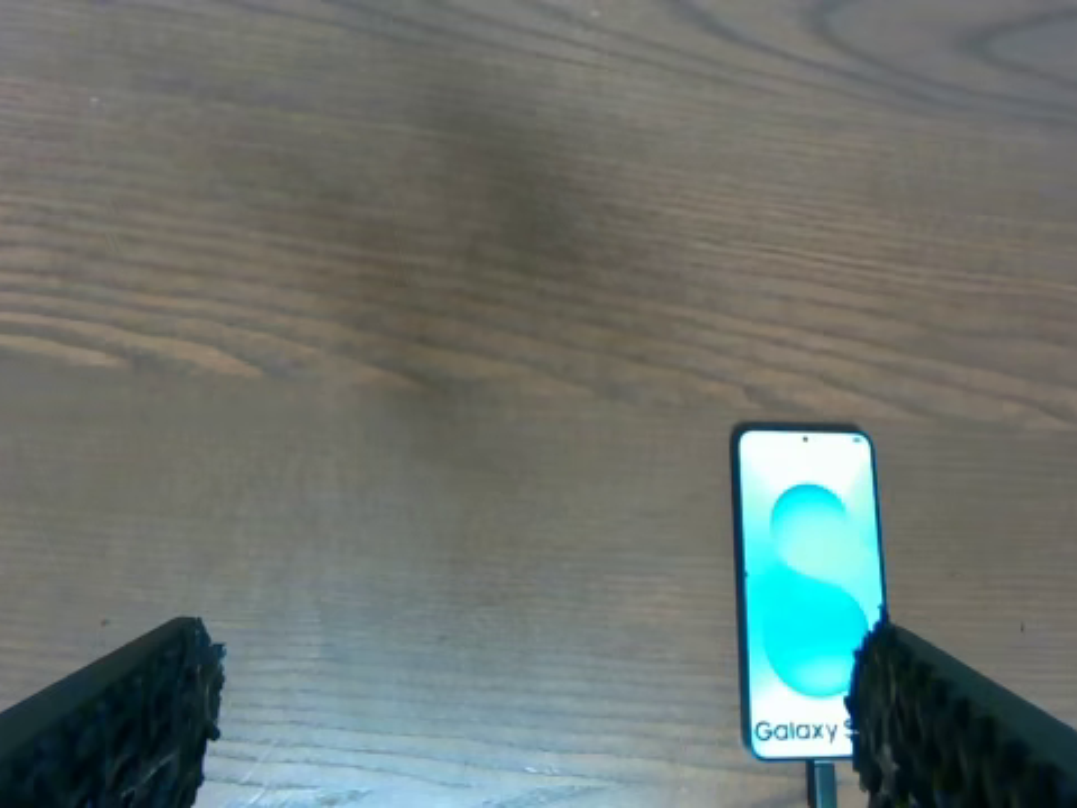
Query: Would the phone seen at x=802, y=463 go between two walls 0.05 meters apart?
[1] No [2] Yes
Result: [1]
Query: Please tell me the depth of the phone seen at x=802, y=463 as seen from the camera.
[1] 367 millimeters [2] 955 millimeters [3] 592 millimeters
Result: [1]
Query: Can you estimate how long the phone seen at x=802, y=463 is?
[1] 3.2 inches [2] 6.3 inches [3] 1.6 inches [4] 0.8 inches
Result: [2]
